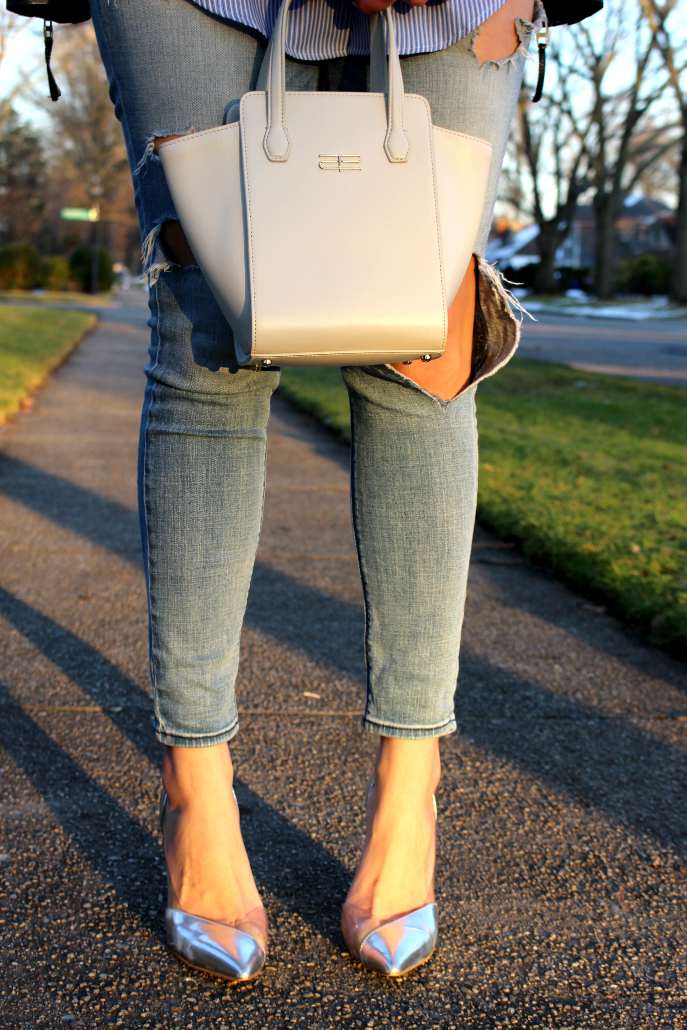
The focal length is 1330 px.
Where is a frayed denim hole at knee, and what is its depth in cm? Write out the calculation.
Pixel: (497, 321)
Edge pixels: (494, 268), (497, 371)
Apparent size = √((497 − 494)² + (371 − 268)²) = 103 px
Physical size ≈ 10.7 cm
Depth = focal length × physical size / apparent size = 1330 × 10.7 / 103 = 138.2 cm
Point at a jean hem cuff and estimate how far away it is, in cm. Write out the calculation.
Pixel: (409, 729)
Edge pixels: (363, 728), (454, 730)
Apparent size = √((454 − 363)² + (730 − 728)²) = 91 px
Physical size ≈ 9.5 cm
Depth = focal length × physical size / apparent size = 1330 × 9.5 / 91 = 138.8 cm
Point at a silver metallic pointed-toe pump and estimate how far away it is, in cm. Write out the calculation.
Pixel: (211, 938)
Edge pixels: (160, 798), (242, 980)
Apparent size = √((242 − 160)² + (980 − 798)²) = 200 px
Physical size ≈ 19.6 cm
Depth = focal length × physical size / apparent size = 1330 × 19.6 / 200 = 130.3 cm
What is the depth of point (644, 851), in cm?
155.5
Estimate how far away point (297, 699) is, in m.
1.94
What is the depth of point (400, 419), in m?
1.38
